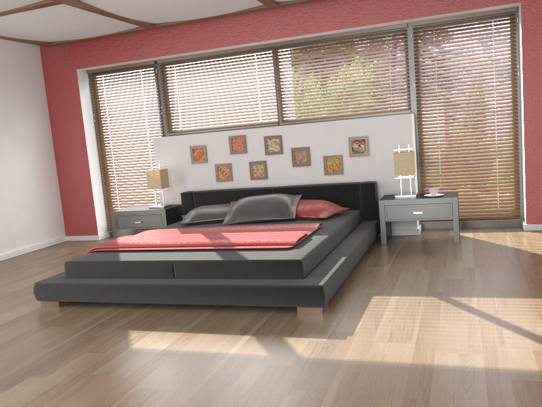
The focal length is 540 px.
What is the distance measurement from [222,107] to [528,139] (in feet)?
10.6

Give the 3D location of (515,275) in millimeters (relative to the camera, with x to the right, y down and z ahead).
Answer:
(1693, 497, 3737)

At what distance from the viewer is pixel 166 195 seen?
6.30m

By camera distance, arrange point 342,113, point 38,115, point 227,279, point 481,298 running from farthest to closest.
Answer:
point 38,115 → point 342,113 → point 227,279 → point 481,298

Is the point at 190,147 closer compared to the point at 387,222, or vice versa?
the point at 387,222

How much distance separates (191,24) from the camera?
19.7 feet

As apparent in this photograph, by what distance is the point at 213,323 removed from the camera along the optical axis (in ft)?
10.8

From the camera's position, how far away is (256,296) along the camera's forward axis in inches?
133

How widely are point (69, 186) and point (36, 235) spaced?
742 mm

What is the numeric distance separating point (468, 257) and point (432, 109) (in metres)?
1.78

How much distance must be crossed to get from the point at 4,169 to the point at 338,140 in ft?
12.3

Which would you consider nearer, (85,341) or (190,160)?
(85,341)

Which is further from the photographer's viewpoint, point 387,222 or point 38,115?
point 38,115

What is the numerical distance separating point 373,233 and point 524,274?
1.51 m

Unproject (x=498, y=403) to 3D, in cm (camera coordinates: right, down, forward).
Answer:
(88, 77, 207)

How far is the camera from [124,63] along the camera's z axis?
646 centimetres

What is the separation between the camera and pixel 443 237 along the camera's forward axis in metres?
5.18

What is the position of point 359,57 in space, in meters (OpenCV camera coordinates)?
(0.92, -1.51, 5.63)

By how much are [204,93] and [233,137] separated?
0.75m

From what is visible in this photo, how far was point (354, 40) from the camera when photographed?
5677mm

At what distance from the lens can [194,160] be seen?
20.1 feet

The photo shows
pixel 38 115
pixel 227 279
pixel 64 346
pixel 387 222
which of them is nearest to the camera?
pixel 64 346

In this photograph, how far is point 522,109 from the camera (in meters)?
5.08
